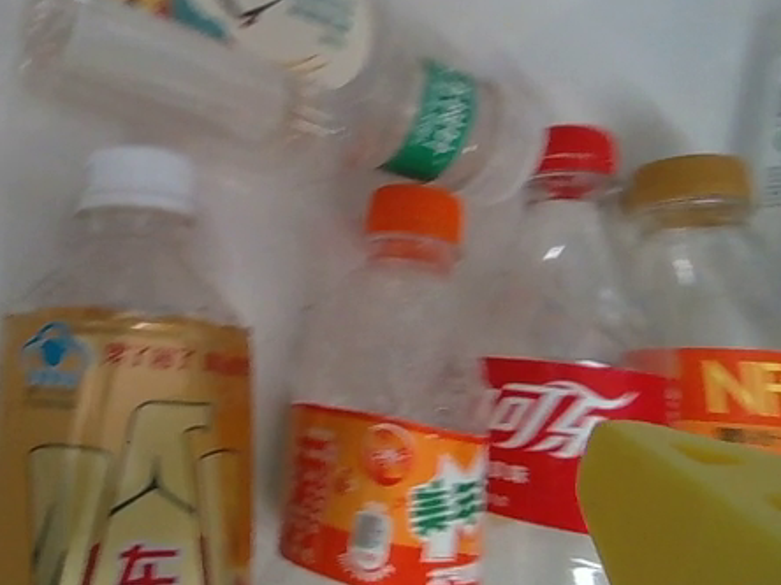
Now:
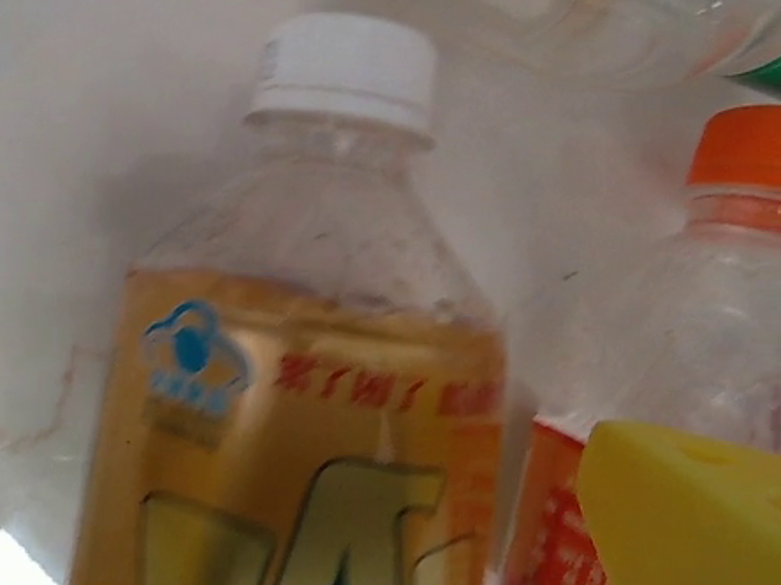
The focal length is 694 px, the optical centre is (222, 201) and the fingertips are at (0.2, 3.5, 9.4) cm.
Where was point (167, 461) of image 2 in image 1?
[43, 424]
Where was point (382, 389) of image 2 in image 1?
[169, 357]
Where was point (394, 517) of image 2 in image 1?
[183, 433]
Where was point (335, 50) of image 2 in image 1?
[128, 167]
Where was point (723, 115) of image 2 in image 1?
[377, 191]
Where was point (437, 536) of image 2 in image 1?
[211, 444]
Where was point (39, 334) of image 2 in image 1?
out of view
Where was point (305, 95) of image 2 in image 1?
[112, 196]
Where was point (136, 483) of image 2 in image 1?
[23, 445]
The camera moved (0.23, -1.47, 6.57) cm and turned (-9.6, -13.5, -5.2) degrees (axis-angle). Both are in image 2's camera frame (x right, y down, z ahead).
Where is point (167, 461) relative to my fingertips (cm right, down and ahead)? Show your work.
Same point in image 1: (43, 424)
Lens distortion: small
With the camera's turn undone = (43, 424) rotated by (9.6, 13.5, 5.2) degrees = (201, 287)
Shift in y = 287 − 461 = -174 px
Pixels from centre = 287 − 201 = 86 px
Depth = (focal length × move down − pixels from centre × move ahead) ÷ shift = (694 × (-1.47) − 86 × 6.57) ÷ (-174) = (-1020.18 − 565.02) ÷ (-174) = -1585.2 ÷ (-174) = 9.1 cm
Right of the camera = (x − centre x) × depth ÷ focal length = (167 − 222) × 9.1 ÷ 694 = -0.7 cm
Down from the camera = (y − centre y) × depth ÷ focal length = (461 − 201) × 9.1 ÷ 694 = 3.4 cm
Offset = (right, down, depth) − fingertips = (-0.7, 3.4, 9.1) − (0.2, 3.5, 9.4) = (-0.9, -0.1, -0.3) cm
Between the fingers? yes
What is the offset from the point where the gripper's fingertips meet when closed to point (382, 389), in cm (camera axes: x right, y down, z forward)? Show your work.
Same point in image 1: (169, 357)
Lens distortion: small
With the camera's turn undone = (169, 357) rotated by (9.6, 13.5, 5.2) degrees = (325, 241)
Shift in y = 241 − 389 = -148 px
Pixels from centre = 241 − 201 = 40 px
Depth = (focal length × move down − pixels from centre × move ahead) ÷ shift = (694 × (-1.47) − 40 × 6.57) ÷ (-148) = (-1020.18 − 262.8) ÷ (-148) = -1282.98 ÷ (-148) = 8.7 cm
Right of the camera = (x − centre x) × depth ÷ focal length = (382 − 222) × 8.7 ÷ 694 = 2.0 cm
Down from the camera = (y − centre y) × depth ÷ focal length = (389 − 201) × 8.7 ÷ 694 = 2.4 cm
Offset = (right, down, depth) − fingertips = (2.0, 2.4, 8.7) − (0.2, 3.5, 9.4) = (1.8, -1.1, -0.7) cm
Between the fingers? maybe
